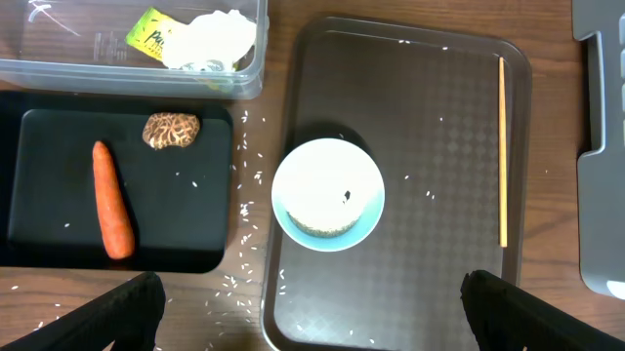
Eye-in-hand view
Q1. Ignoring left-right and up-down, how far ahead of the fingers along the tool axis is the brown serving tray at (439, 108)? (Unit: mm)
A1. Only counting the approach direction, the brown serving tray at (439, 108) is forward of the fingertip plane by 324 millimetres.

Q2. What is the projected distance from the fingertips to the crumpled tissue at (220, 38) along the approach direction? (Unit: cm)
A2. Looking down the gripper's axis, the fingertips are behind the crumpled tissue at (220, 38) by 32.8 centimetres.

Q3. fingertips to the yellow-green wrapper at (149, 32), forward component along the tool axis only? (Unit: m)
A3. The gripper's remaining advance to be level with the yellow-green wrapper at (149, 32) is 0.338 metres.

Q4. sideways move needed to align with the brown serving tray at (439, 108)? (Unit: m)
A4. The left-right offset of the brown serving tray at (439, 108) with respect to the end effector is 0.157 metres right.

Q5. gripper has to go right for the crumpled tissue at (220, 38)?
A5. No

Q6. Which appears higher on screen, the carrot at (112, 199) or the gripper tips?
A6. The carrot at (112, 199) is higher in the picture.

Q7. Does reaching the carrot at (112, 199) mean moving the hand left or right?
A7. To bring the tool in line with the carrot at (112, 199), nudge it left.

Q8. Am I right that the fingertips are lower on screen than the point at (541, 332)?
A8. No.

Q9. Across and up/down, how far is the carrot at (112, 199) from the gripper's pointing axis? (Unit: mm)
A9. In the gripper's frame, pointing the fingers straight at the carrot at (112, 199) calls for a shift of 225 millimetres left and 106 millimetres down.

